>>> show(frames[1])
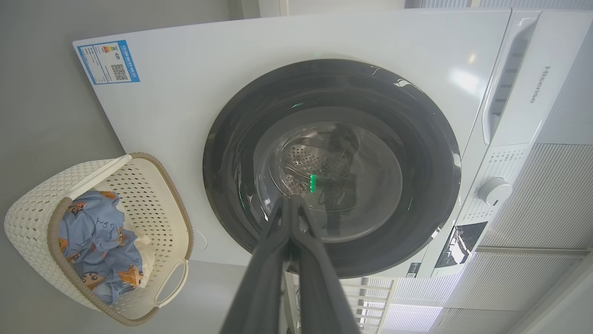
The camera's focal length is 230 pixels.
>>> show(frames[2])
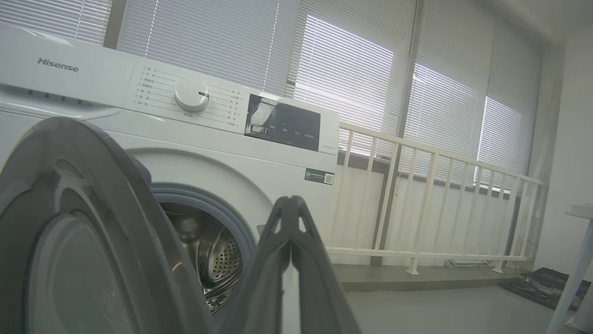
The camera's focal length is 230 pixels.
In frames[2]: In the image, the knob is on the left.
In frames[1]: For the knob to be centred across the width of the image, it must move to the left.
